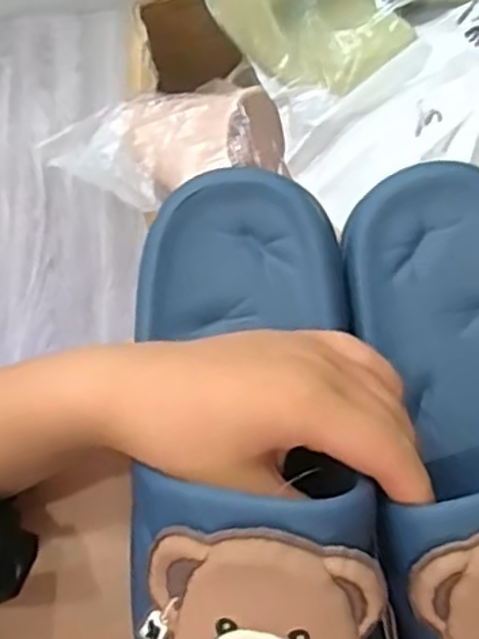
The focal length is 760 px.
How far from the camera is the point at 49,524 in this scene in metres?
0.36

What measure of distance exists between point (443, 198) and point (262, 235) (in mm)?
83

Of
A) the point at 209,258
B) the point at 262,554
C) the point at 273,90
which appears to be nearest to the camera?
the point at 262,554

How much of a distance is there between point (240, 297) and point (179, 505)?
10.0cm

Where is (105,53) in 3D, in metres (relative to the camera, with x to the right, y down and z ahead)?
(-0.260, -0.516, 1.511)

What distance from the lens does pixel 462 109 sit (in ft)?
1.39

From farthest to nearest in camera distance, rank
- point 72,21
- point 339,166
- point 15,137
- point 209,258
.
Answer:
point 72,21 > point 15,137 > point 339,166 > point 209,258

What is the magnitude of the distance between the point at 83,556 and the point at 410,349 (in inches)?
7.09

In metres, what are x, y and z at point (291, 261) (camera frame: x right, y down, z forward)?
(0.023, -0.025, 0.328)

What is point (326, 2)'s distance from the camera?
2.012ft

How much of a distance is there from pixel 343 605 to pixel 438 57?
1.051 feet

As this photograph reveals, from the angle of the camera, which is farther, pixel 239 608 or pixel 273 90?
pixel 273 90

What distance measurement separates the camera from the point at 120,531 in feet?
1.16

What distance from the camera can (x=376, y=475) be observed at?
0.27 meters

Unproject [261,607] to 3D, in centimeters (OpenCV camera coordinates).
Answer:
(0.8, 9.8, 25.4)

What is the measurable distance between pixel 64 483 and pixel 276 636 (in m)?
0.15

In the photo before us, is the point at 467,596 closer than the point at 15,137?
Yes

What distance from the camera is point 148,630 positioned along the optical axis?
0.930 feet

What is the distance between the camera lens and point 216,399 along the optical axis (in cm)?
27.5

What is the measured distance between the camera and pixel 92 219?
1.31 m

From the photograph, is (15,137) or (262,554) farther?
(15,137)

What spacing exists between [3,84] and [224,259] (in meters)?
1.26

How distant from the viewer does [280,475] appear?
276 mm
